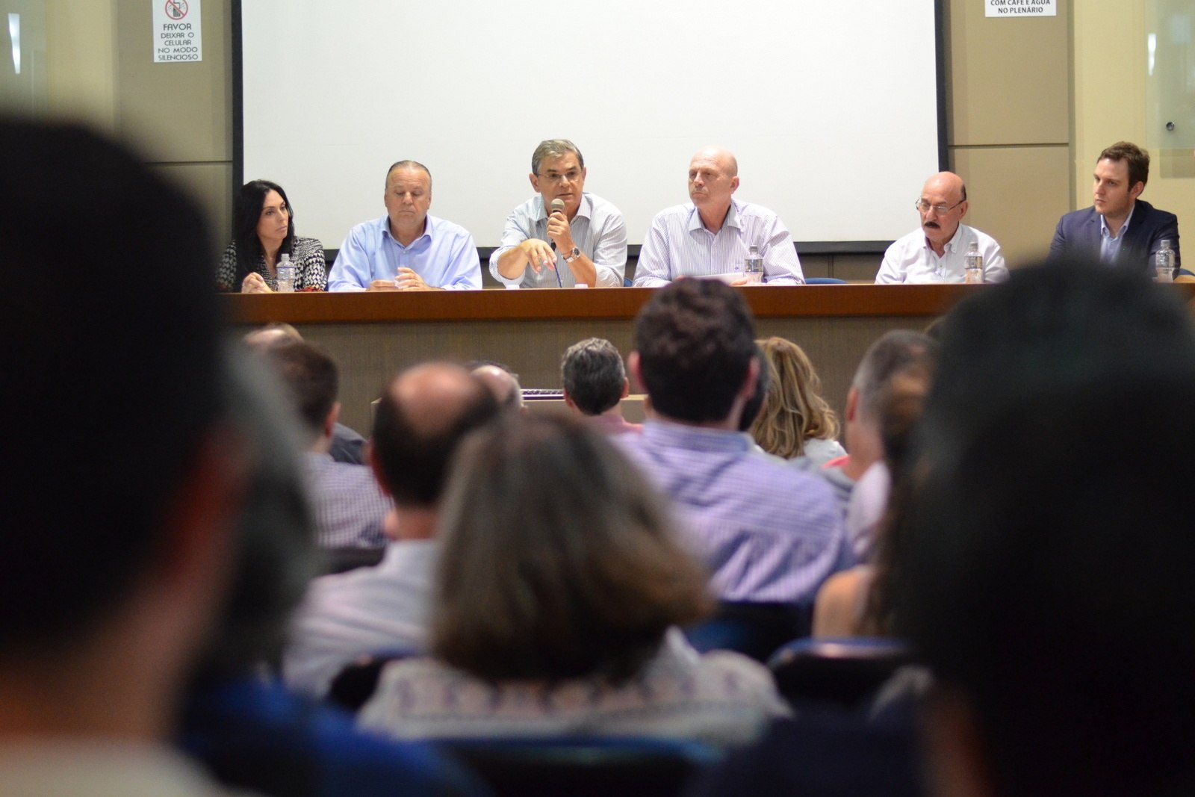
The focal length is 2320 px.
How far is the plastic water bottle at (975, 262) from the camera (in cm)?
987.5
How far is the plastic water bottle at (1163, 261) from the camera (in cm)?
931.2
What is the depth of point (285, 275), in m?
9.852
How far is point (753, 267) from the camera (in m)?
9.695
